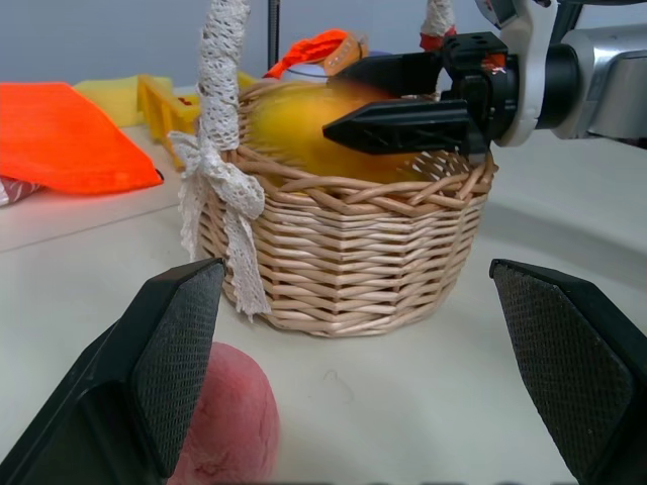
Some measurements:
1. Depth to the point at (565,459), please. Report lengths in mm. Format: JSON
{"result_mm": 73}
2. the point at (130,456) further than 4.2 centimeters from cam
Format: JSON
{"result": true}
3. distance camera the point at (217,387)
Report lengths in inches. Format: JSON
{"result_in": 5.6}
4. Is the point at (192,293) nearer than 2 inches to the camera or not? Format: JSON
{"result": false}
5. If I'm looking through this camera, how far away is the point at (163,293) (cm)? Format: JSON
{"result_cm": 7.3}
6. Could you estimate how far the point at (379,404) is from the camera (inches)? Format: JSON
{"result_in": 8.0}
